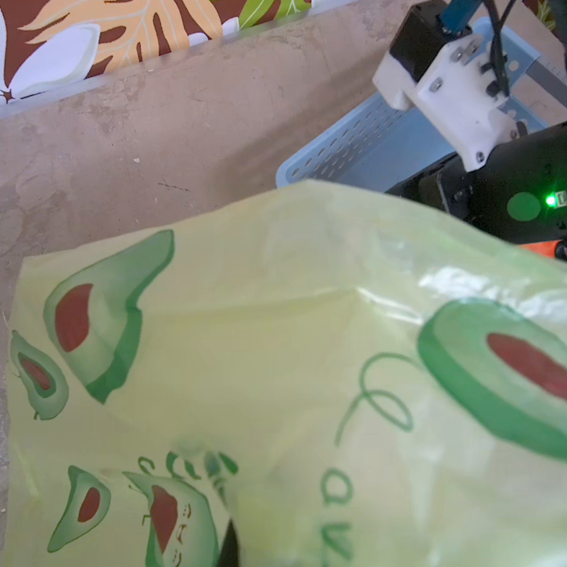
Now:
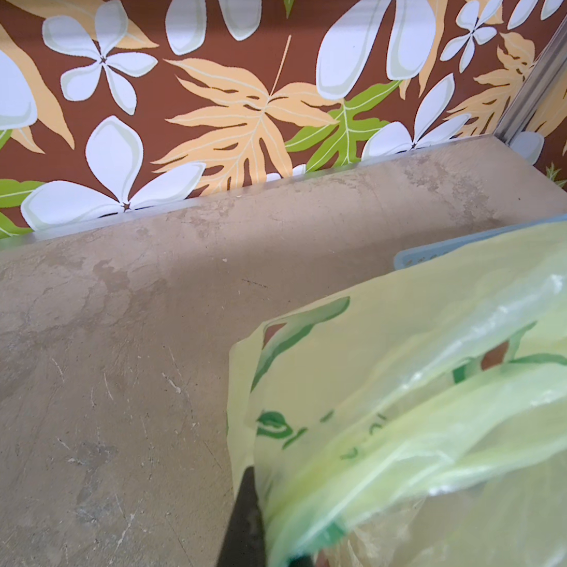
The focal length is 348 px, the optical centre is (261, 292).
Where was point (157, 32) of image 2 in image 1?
out of view
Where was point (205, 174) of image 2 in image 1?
[103, 40]
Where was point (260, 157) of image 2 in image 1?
[173, 10]
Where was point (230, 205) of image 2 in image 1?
[140, 84]
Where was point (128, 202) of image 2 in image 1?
[7, 88]
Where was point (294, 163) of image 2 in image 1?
[222, 16]
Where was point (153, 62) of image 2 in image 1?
out of view
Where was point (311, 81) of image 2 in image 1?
out of view
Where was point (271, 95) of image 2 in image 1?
out of view
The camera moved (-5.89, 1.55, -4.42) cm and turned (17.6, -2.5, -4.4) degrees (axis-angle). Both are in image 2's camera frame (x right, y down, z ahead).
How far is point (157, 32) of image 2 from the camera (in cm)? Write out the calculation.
Same point in image 1: out of view, so can't triangulate
Estimated depth: about 34.0 cm
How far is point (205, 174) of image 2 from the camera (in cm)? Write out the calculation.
Same point in image 1: (103, 40)
Lens distortion: small, but non-square pixels can throw off triangulation
Estimated depth: about 48.7 cm
